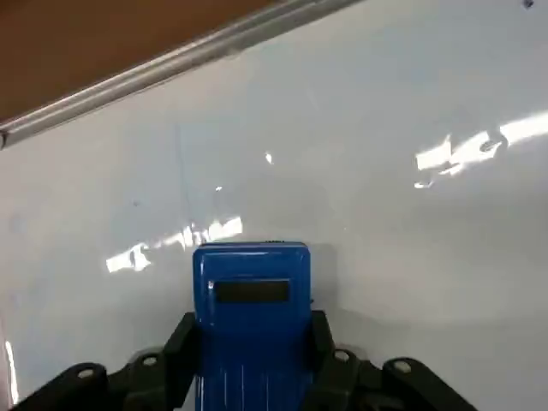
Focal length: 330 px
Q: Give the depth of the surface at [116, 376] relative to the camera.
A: approx. 0.105 metres
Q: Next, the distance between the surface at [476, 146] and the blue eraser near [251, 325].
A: approx. 0.130 metres
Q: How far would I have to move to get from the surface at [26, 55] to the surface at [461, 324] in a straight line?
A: approx. 0.329 metres
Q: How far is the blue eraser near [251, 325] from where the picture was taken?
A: approx. 0.132 metres
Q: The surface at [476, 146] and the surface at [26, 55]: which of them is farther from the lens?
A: the surface at [26, 55]
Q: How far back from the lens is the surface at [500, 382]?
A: approx. 0.144 metres
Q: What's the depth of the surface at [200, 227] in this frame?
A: approx. 0.187 metres
